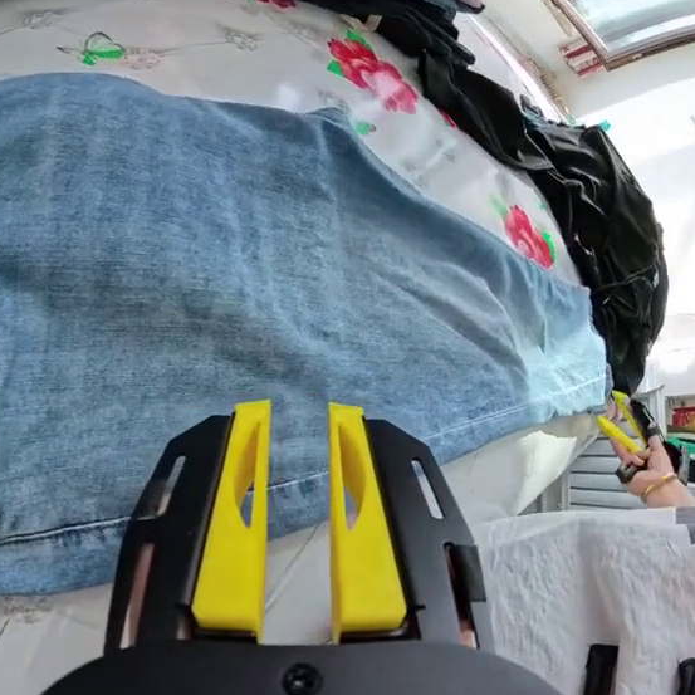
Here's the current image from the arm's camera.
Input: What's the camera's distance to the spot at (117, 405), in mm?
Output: 161
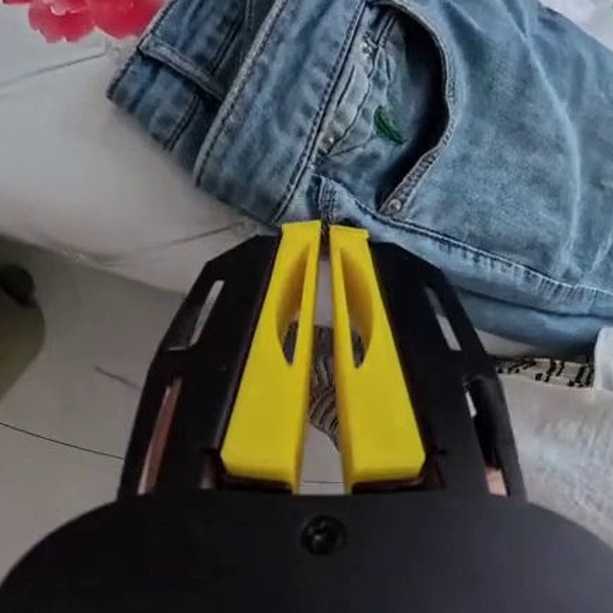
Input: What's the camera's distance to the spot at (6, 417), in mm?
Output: 909
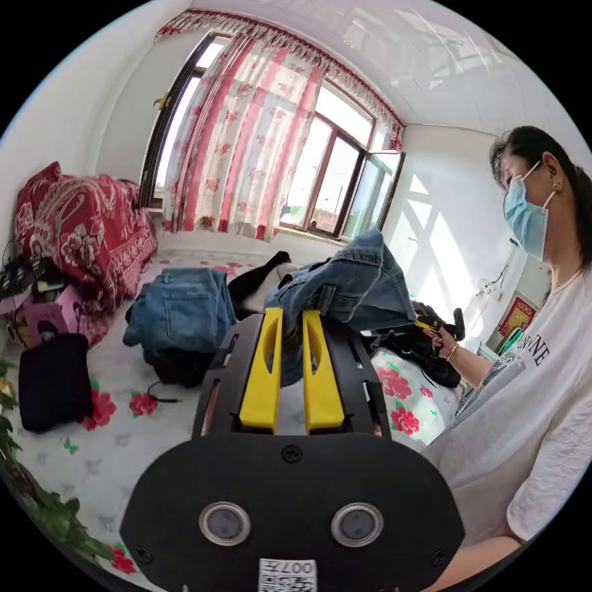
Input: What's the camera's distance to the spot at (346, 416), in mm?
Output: 59
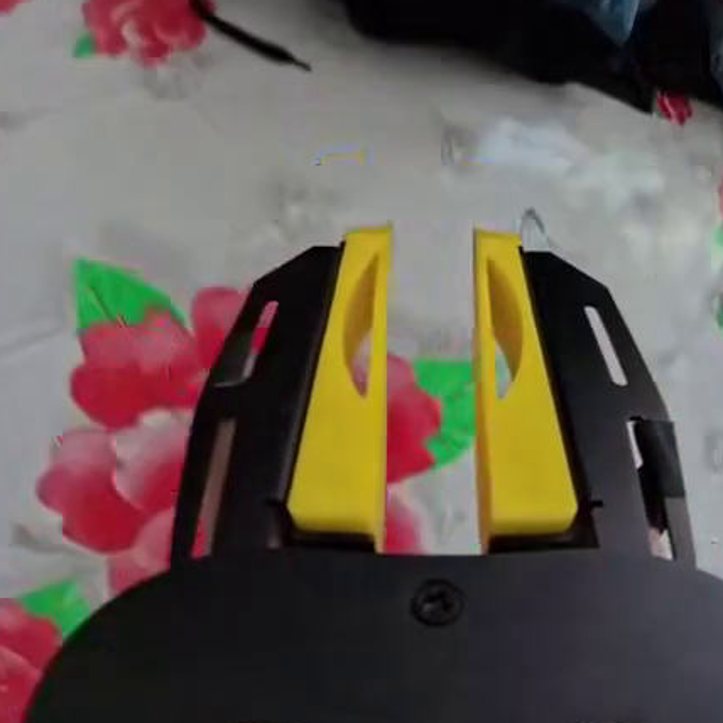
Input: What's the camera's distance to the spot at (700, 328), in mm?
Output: 359
